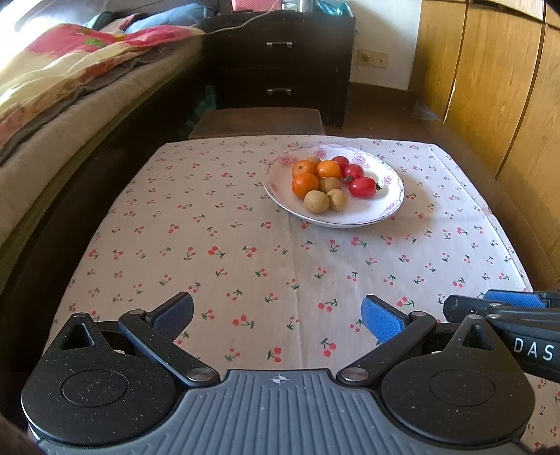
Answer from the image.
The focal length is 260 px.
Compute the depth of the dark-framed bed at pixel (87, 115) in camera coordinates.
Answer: Approximately 28.8cm
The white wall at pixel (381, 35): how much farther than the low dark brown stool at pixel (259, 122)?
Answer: Approximately 45.4cm
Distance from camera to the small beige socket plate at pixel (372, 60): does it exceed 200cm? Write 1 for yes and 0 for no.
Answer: 0
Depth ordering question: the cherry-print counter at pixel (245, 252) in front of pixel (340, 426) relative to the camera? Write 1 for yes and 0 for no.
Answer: 0
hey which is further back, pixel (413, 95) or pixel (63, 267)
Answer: Pixel (413, 95)
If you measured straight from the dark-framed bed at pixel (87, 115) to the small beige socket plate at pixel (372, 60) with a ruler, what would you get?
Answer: Approximately 136.1cm
